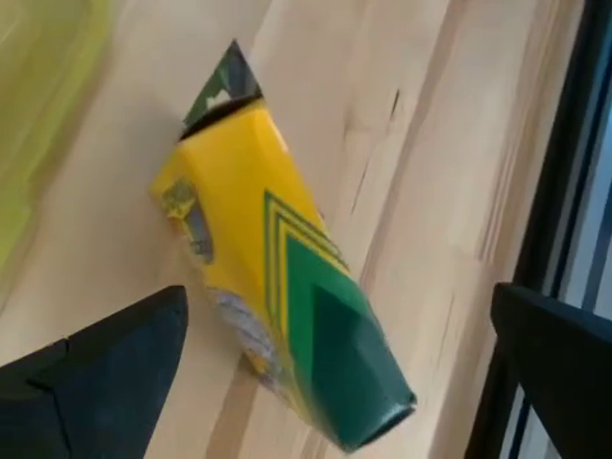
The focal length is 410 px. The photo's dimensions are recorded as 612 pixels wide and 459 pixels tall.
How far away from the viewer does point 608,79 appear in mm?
268

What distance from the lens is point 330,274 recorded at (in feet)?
0.374

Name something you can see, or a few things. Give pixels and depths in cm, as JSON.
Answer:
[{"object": "crayon box", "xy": [273, 287], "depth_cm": 11.0}]

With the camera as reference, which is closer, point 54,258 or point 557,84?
point 54,258

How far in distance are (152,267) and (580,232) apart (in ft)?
0.823

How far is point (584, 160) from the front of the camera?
0.260 metres

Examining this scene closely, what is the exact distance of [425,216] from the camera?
22.2 cm

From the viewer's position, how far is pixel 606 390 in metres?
0.071

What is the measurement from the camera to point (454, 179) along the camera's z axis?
230 millimetres

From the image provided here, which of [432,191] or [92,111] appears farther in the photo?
[432,191]

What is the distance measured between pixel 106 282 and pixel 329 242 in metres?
0.099

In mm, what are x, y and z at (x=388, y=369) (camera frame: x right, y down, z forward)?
(24, 41, 122)

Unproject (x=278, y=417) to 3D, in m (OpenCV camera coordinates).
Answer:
(-0.013, 0.087, 0.189)

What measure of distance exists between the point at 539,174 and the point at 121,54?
0.787 feet

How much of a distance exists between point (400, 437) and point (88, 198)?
0.619 ft

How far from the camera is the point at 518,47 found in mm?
250

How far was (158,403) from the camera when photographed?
91 millimetres
